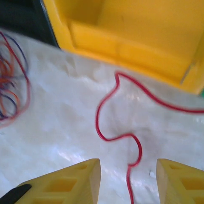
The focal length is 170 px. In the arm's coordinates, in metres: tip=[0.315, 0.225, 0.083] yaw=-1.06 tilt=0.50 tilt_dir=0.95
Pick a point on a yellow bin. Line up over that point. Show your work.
Yellow bin: at (136, 25)
Where the gripper would land: (144, 140)
Offset right in the picture ≈ -0.006 m
Offset up in the picture ≈ 0.109 m
Picture right, in the arm's axes = (cos(yaw), sin(yaw)) = (cos(-1.06), sin(-1.06)) = (0.489, -0.872)
Picture up, in the arm's axes = (-sin(yaw), cos(yaw)) = (0.872, 0.489)
Move = offset right × picture right + offset up × picture up = -0.006 × (0.489, -0.872) + 0.109 × (0.872, 0.489) = (0.092, 0.059) m
Goal = tip + move = (0.315, 0.225) + (0.092, 0.059) = (0.407, 0.284) m
Length of the move = √(0.092² + 0.059²) = 0.109 m
Already lined up (within 0.02 m)? 0.109 ≥ 0.02, so no
